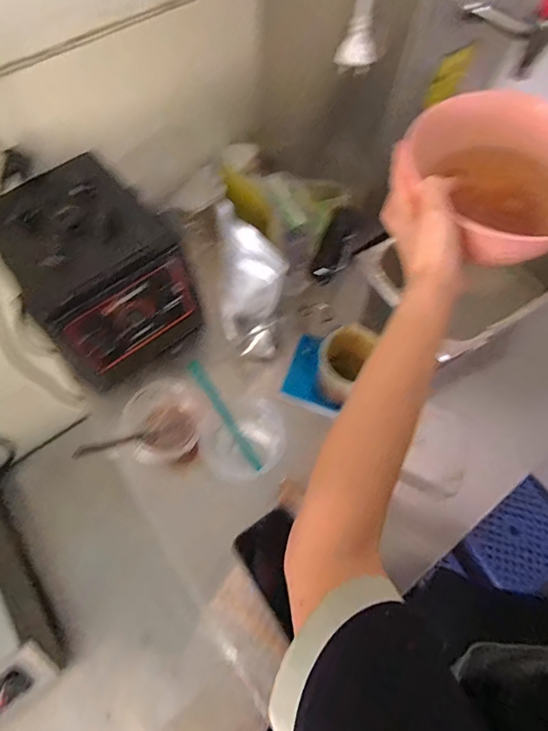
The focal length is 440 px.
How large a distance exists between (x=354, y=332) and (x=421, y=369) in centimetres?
23.6

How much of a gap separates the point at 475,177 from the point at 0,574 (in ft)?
3.716

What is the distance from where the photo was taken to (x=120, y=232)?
0.521 metres

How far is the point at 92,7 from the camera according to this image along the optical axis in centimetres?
50.1

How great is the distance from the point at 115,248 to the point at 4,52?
0.820ft

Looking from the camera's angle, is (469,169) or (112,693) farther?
(112,693)

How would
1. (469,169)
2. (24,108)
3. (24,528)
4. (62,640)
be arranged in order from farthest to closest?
1. (24,528)
2. (62,640)
3. (24,108)
4. (469,169)

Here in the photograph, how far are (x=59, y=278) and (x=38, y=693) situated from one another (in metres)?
0.914

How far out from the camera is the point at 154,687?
1067 mm

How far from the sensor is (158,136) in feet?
2.101

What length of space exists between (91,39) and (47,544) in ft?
3.536

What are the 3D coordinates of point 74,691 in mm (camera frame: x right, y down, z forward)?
(-430, 692, 958)

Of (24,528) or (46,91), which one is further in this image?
(24,528)

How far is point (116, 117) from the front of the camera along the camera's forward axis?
0.592 metres

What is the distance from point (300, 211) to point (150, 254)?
0.743ft

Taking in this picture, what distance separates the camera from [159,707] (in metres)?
1.080

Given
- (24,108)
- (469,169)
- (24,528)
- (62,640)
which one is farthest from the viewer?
(24,528)

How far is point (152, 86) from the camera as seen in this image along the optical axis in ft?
1.955

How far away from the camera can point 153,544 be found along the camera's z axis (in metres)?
1.221

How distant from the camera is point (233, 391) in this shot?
65.0cm

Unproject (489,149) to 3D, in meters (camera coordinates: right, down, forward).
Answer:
(0.203, -0.205, 0.415)

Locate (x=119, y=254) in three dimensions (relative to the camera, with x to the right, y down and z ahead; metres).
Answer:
(-0.189, -0.136, 0.514)

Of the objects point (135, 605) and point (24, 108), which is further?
point (135, 605)
